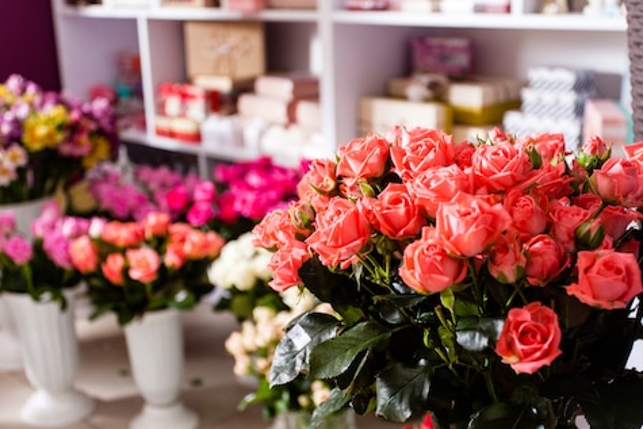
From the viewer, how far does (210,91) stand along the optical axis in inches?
130

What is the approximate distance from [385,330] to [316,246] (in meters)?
0.10

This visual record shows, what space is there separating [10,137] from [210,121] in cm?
86

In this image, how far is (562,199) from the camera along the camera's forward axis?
72 centimetres

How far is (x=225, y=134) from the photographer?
10.6 ft

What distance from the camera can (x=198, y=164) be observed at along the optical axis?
386cm

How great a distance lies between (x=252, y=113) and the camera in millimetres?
3158

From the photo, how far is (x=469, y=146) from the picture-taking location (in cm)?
83

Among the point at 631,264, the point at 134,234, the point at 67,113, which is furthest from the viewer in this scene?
the point at 67,113

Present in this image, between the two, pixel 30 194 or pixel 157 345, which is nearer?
pixel 157 345

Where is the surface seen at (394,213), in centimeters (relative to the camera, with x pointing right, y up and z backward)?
(6, 0, -72)

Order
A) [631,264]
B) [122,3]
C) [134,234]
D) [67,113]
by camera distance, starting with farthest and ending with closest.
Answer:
[122,3] > [67,113] > [134,234] > [631,264]

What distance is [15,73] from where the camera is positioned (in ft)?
12.7

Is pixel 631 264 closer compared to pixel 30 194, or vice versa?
pixel 631 264

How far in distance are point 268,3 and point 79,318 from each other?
4.43 feet

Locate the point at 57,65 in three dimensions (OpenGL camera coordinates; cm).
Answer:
(-121, 68, -402)

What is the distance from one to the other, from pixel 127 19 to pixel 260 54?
1163 mm

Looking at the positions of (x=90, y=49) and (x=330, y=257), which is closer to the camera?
(x=330, y=257)

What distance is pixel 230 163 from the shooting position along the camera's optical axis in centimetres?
344

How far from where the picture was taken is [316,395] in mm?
1853

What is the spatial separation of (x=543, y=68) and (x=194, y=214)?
1034mm

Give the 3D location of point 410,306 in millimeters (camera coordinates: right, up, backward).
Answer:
(78, -80, -755)

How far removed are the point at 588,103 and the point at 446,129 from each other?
48 centimetres
